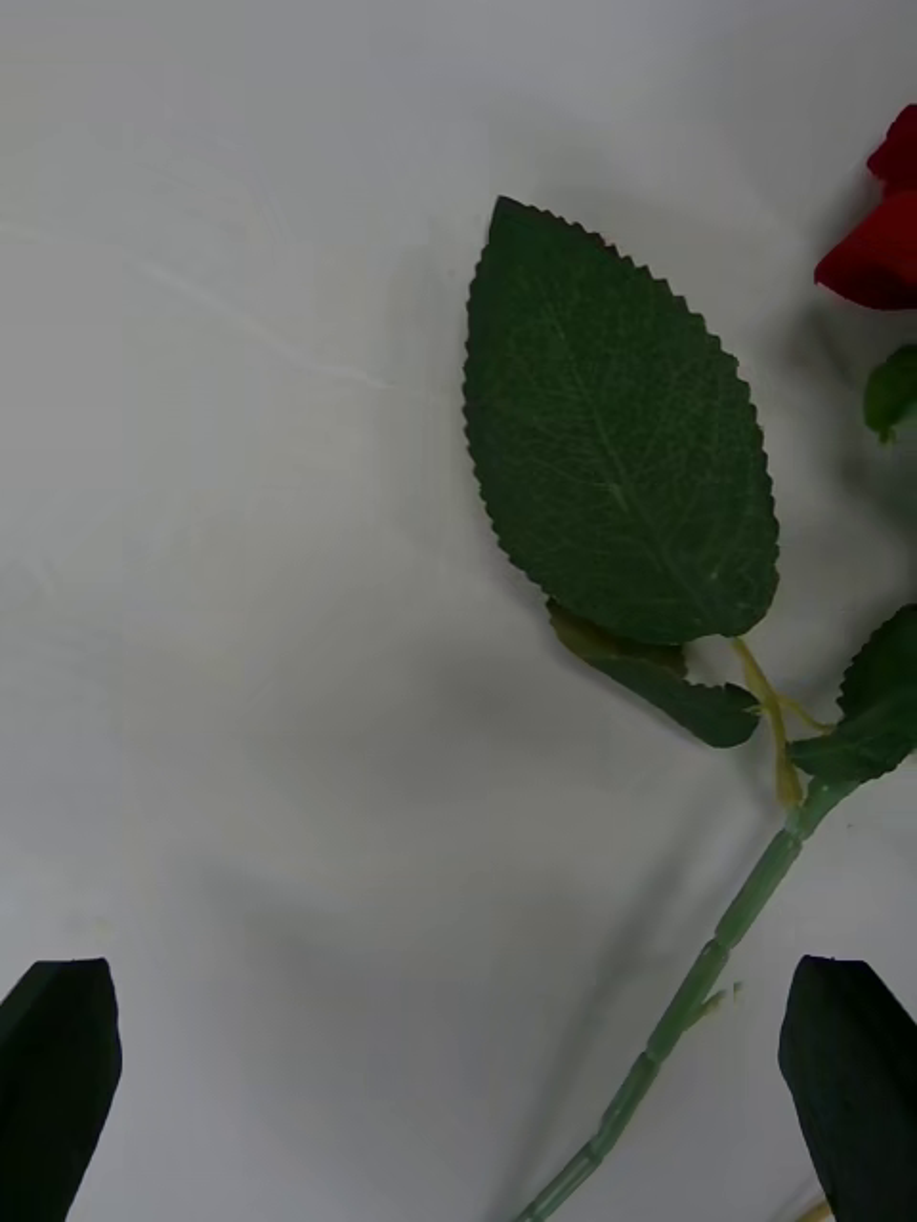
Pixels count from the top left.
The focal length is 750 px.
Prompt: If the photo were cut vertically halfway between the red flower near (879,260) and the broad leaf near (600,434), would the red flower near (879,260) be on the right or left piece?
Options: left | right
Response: right

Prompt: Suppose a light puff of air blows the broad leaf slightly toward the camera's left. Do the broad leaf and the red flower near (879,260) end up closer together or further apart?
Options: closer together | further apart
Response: further apart

